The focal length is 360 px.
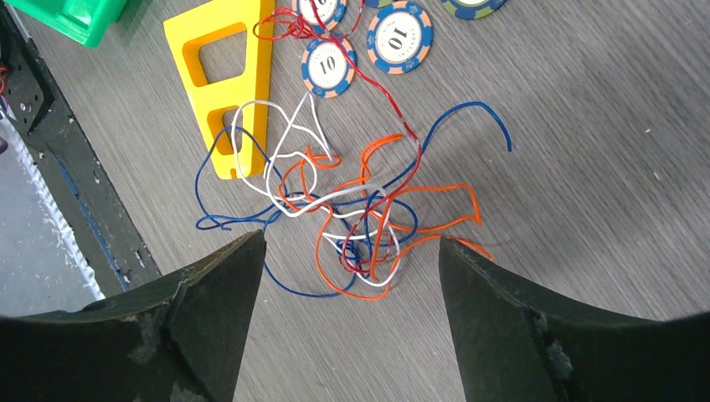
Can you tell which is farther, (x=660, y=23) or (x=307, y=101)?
(x=307, y=101)

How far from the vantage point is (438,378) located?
0.789 feet

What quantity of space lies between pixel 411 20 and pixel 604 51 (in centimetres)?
9.9

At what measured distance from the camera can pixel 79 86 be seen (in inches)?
14.33

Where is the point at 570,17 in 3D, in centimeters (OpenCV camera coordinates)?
(10.3, -9.0, 17.3)

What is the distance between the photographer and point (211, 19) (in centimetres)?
25.3

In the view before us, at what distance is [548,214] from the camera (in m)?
0.193

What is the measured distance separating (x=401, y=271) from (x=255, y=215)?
0.124 metres

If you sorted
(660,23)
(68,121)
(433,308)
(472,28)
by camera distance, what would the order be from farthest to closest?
(68,121)
(433,308)
(472,28)
(660,23)

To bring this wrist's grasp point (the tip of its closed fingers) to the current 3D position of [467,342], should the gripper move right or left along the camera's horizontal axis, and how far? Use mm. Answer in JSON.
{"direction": "right", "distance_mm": 37}

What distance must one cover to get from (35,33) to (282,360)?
0.427 meters

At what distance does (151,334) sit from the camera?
0.228 feet

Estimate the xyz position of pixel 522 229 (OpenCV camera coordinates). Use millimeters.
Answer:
(92, 15, 201)

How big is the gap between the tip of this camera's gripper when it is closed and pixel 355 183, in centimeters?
9.8

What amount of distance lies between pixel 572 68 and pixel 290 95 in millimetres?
170

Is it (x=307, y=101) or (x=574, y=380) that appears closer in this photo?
(x=574, y=380)

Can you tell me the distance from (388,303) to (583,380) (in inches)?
7.60

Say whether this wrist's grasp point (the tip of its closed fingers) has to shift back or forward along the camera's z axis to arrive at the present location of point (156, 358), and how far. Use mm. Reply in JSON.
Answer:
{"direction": "back", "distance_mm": 78}

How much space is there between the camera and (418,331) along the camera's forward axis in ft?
0.790

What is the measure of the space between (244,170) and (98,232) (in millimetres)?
247

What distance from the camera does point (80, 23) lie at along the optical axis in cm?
28.5

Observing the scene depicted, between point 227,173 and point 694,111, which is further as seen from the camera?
point 227,173

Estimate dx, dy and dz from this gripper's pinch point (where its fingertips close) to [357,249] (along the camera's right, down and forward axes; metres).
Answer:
(0.004, 0.016, 0.101)

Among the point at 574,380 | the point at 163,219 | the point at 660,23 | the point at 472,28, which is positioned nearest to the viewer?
the point at 574,380

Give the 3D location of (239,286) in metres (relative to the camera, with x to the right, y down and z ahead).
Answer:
(-0.039, 0.028, 0.121)

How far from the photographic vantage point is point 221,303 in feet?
0.346

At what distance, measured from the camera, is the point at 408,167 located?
224mm
